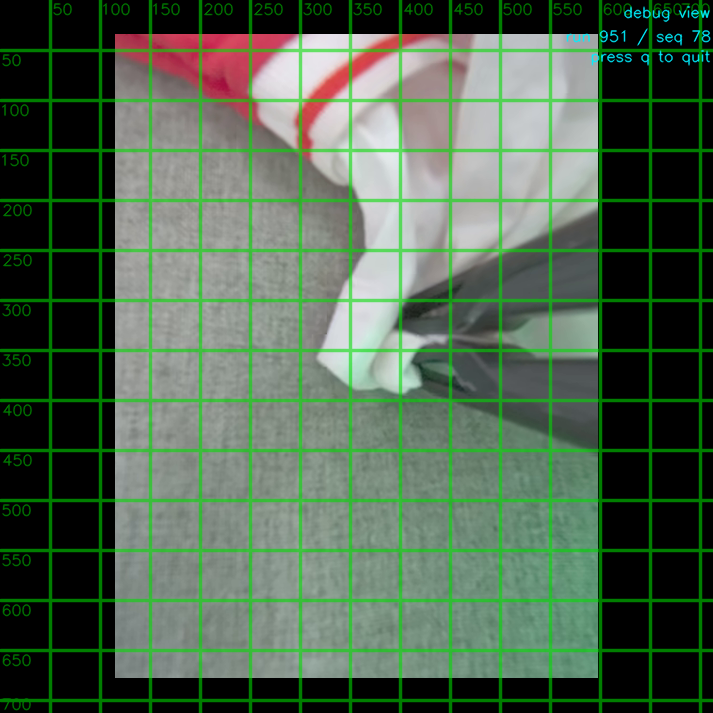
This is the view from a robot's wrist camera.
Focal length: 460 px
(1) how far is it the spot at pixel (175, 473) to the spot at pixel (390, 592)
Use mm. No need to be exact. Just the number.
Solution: 47
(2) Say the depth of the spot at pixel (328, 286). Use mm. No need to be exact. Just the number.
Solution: 97
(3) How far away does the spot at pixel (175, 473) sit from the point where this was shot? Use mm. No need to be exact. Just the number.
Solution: 88
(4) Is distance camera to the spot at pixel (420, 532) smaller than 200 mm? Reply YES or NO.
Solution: YES
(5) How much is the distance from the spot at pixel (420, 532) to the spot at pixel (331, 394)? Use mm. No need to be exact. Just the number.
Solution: 32
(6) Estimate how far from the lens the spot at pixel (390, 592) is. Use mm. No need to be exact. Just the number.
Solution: 90
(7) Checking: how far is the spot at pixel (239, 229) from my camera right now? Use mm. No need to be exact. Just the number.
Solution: 96
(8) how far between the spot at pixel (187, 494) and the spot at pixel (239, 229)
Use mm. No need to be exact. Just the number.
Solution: 54
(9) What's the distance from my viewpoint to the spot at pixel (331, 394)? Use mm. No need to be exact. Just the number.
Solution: 93
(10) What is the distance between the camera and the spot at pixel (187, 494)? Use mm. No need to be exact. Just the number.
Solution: 88
